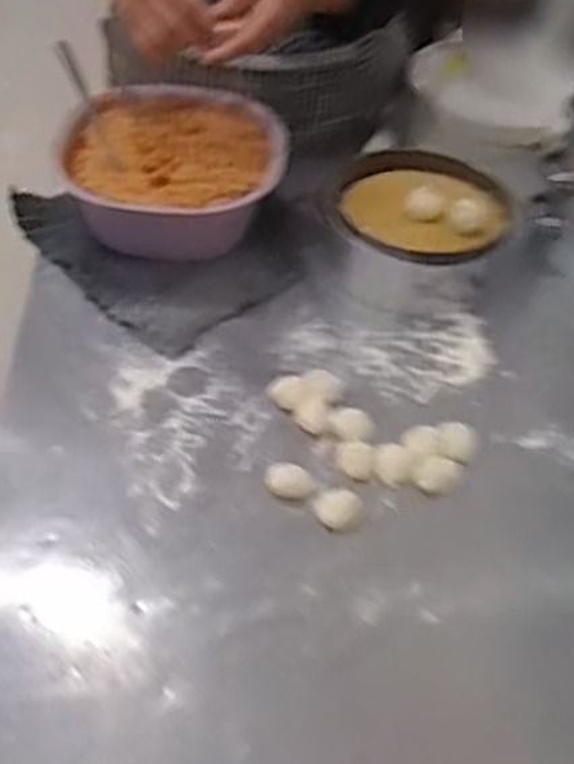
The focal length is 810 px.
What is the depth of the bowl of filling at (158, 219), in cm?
88.0
